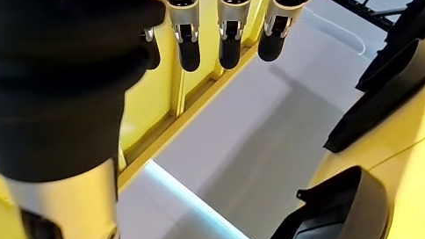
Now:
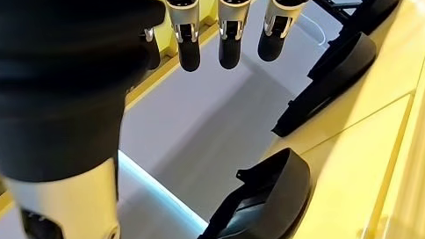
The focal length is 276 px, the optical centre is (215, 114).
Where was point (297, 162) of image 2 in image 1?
[370, 180]
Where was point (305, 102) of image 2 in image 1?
[361, 115]
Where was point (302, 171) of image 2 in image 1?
[378, 190]
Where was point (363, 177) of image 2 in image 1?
out of view
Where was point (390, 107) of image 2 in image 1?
out of view
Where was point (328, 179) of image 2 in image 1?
[409, 197]
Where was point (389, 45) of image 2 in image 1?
out of view
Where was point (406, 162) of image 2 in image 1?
out of view
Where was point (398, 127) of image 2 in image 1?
out of view
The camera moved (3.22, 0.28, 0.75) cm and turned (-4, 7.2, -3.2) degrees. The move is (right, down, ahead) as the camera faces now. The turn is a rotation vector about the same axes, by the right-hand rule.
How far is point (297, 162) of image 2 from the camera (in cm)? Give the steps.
Same point in image 1: (370, 180)
Lens distortion: small
With the camera's turn undone = (370, 180) rotated by (4, -7.2, 3.2) degrees = (322, 164)
Parallax in x = 322 - 297 = 25 px
Pixels from centre = 322 - 215 = 107 px
Depth = (focal length * move right - pixels from centre * move ahead) / parallax = (276 * 3.22 - 107 * 0.75) / 25 = (888.72 - 80.25) / 25 = 808.47 / 25 = 32.3 cm
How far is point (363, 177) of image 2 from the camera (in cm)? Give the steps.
Same point in image 1: out of view, so can't triangulate
Estimated depth: about 25.5 cm
